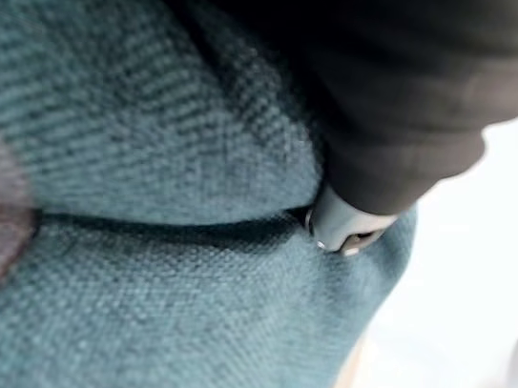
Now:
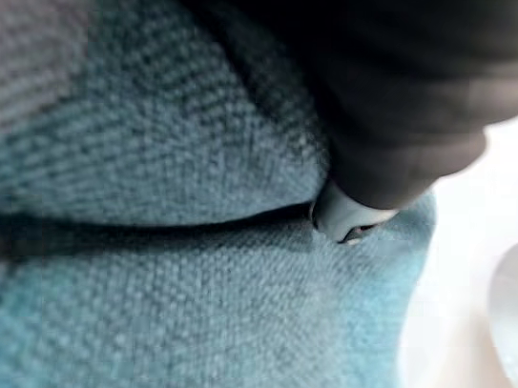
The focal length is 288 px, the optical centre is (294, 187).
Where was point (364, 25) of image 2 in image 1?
on the gripper
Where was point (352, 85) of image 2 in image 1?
on the gripper
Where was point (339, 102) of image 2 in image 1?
on the gripper
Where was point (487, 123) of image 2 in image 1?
on the gripper
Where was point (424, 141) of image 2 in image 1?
on the gripper
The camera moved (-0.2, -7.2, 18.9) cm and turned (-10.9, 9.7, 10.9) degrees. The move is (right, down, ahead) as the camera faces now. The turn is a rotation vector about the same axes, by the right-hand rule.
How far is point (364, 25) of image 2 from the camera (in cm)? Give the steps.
Same point in image 1: it moves with the camera, so can't triangulate
Depth ≈ 5.1 cm
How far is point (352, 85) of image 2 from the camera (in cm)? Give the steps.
Same point in image 1: it moves with the camera, so can't triangulate
Depth ≈ 6.1 cm
